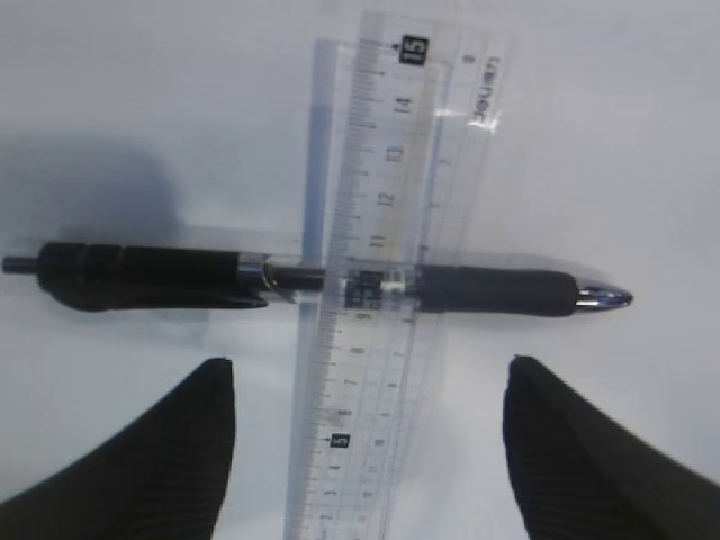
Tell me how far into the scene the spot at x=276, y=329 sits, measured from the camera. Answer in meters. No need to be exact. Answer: I'd say 0.14 m.
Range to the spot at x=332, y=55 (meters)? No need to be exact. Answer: I'd say 0.12 m.
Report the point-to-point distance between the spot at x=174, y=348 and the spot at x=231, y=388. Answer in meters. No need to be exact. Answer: It comes to 0.03 m.
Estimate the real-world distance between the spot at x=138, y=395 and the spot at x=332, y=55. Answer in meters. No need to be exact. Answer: Best guess: 0.10 m.
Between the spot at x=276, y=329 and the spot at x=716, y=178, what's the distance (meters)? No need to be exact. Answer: They're about 0.11 m apart.
